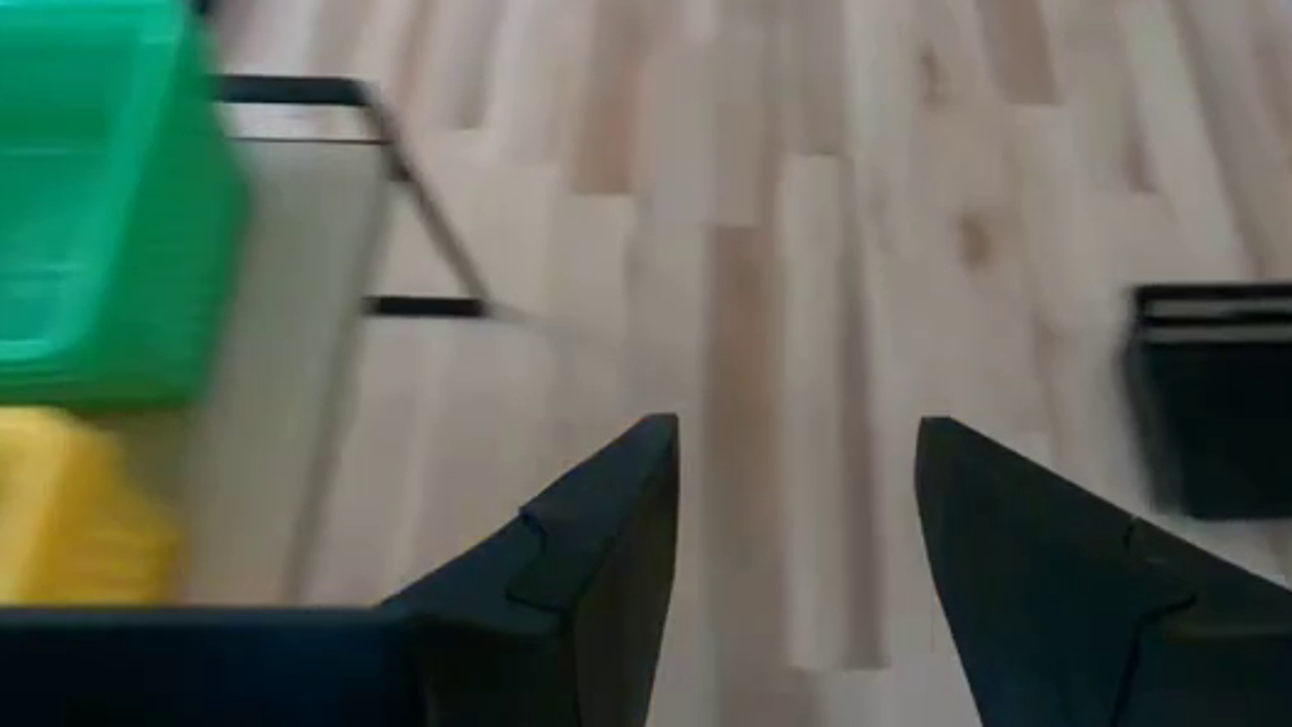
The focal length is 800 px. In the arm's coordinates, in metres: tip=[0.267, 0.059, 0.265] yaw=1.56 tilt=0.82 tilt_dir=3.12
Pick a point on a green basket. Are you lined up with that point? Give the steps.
Green basket: at (99, 337)
Spot straight below the gripper: (759, 637)
Offset right in the picture ≈ -0.163 m
Offset up in the picture ≈ 0.047 m
Picture right, in the arm's axes = (cos(yaw), sin(yaw)) = (cos(1.56), sin(1.56)) = (0.011, 1.000)
Picture up, in the arm's axes = (-sin(yaw), cos(yaw)) = (-1.000, 0.011)
Move = offset right × picture right + offset up × picture up = -0.163 × (0.011, 1.000) + 0.047 × (-1.000, 0.011) = (-0.049, -0.162) m
Goal = tip + move = (0.267, 0.059) + (-0.049, -0.162) = (0.218, -0.103) m
Length of the move = √((-0.049)² + (-0.162)²) = 0.169 m
Lined up (within 0.02 m)? 0.169 ≥ 0.02, so no
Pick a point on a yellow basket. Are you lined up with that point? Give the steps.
Yellow basket: at (104, 531)
Spot straight below the gripper: (759, 637)
Offset right in the picture ≈ -0.168 m
Offset up in the picture ≈ 0.008 m
Picture right, in the arm's axes = (cos(yaw), sin(yaw)) = (cos(1.56), sin(1.56)) = (0.011, 1.000)
Picture up, in the arm's axes = (-sin(yaw), cos(yaw)) = (-1.000, 0.011)
Move = offset right × picture right + offset up × picture up = -0.168 × (0.011, 1.000) + 0.008 × (-1.000, 0.011) = (-0.010, -0.168) m
Goal = tip + move = (0.267, 0.059) + (-0.010, -0.168) = (0.257, -0.109) m
Length of the move = √((-0.010)² + (-0.168)²) = 0.168 m
Lined up (within 0.02 m)? 0.168 ≥ 0.02, so no
